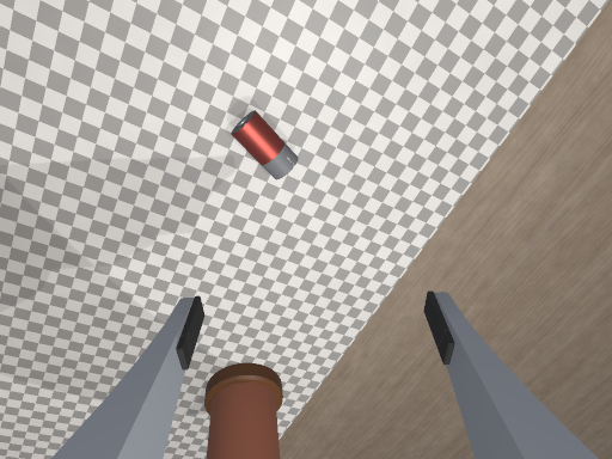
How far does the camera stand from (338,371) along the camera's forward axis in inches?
62.17

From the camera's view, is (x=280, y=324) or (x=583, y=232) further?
(x=583, y=232)

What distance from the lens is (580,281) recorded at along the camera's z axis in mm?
1511

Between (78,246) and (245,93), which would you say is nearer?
(245,93)

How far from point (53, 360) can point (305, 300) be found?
0.27 m

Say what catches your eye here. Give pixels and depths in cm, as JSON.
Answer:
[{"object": "battery", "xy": [264, 145], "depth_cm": 28.5}]

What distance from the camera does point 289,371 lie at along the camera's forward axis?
1.473 ft

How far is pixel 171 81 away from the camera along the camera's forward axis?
0.914 ft

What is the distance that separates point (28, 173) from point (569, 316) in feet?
6.28

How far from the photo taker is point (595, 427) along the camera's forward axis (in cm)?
210.0

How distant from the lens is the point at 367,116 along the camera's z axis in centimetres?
31.1

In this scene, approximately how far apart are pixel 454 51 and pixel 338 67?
0.302 feet

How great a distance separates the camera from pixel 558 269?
146.2 cm

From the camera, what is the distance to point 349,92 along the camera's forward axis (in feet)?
0.98

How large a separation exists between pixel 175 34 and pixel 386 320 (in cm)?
136.6

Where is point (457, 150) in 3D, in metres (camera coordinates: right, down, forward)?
(0.134, -0.071, 0.337)

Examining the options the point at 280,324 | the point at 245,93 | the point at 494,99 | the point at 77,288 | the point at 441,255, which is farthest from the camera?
the point at 441,255

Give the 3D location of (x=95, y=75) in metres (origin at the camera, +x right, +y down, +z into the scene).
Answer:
(-0.150, -0.109, 0.270)
